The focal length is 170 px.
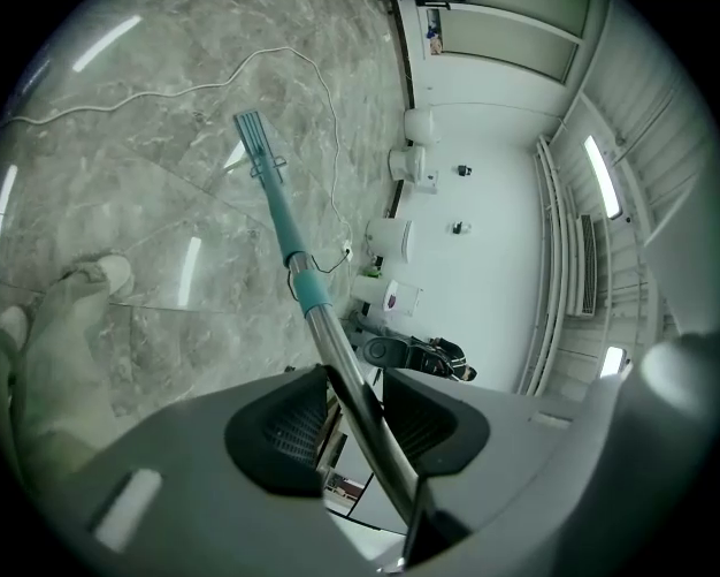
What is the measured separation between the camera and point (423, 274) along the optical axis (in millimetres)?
2394

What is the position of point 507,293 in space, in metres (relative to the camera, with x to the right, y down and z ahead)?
(2.068, 0.071, 2.014)

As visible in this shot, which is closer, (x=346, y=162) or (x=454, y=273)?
(x=346, y=162)

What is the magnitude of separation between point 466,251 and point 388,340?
1.721 m

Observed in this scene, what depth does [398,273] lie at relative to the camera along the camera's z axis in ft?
8.191

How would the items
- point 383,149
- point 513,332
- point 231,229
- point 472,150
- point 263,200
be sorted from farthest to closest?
point 472,150
point 513,332
point 383,149
point 263,200
point 231,229

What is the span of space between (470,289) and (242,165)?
8.697ft

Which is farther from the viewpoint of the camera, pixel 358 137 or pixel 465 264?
pixel 465 264

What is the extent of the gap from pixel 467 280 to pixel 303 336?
7.261 ft

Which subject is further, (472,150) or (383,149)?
(472,150)

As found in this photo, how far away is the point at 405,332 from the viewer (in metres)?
2.369

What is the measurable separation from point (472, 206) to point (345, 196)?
2190mm

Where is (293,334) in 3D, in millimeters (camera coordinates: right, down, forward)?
(-441, 309, 1098)

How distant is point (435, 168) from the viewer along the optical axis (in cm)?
251.3

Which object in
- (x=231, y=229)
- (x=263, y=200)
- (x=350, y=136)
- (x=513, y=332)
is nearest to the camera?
(x=231, y=229)

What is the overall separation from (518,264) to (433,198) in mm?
1631

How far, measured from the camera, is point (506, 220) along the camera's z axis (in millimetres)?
2093

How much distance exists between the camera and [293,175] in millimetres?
731

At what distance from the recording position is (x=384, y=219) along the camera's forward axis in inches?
71.79

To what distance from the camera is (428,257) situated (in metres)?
2.405

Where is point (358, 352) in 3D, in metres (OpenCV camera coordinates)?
(-0.021, 0.847, 2.201)

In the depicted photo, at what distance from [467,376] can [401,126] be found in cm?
355.1

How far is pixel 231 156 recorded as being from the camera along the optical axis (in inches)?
16.96
